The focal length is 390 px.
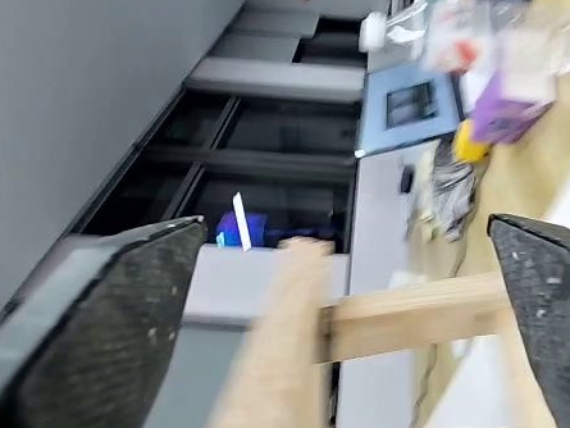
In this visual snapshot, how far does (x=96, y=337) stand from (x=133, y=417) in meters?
0.020

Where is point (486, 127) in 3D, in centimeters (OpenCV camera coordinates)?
(25.8, -11.2, 47.0)

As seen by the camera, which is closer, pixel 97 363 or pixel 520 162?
pixel 97 363

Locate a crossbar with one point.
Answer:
(436, 301)

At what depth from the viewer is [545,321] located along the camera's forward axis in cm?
7.0

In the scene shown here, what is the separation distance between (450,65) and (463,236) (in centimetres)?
35.4

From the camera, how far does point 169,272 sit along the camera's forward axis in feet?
0.285

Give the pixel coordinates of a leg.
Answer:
(259, 405)

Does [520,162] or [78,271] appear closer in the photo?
[78,271]

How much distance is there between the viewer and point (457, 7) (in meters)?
0.380

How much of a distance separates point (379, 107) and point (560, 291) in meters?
0.847

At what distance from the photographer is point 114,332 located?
0.070m

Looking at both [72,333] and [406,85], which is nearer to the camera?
[72,333]

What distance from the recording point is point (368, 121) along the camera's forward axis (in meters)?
0.841

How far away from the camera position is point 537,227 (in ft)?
0.250

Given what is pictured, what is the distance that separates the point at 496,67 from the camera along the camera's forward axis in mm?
392

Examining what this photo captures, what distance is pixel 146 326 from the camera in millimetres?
78

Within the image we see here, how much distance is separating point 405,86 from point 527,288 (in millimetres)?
880

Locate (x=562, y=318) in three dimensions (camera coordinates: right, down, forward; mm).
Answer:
(50, 19, 64)
